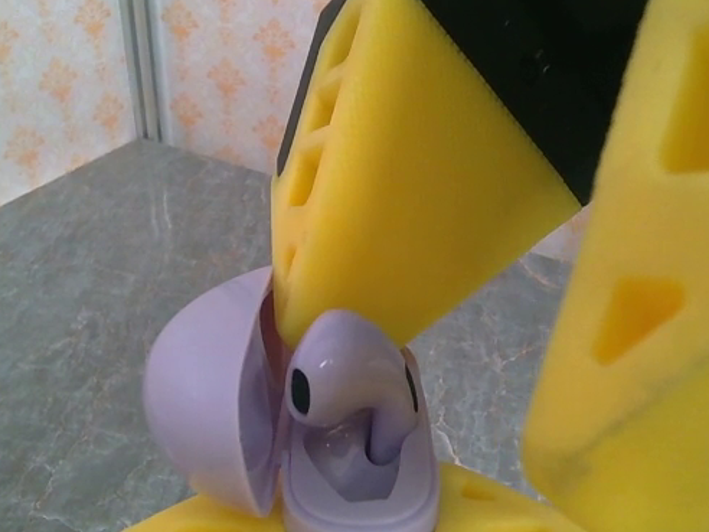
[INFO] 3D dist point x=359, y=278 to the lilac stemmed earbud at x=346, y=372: 0.022 metres
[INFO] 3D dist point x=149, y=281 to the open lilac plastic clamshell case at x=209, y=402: 0.527 metres
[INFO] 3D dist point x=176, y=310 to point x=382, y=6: 0.476 metres
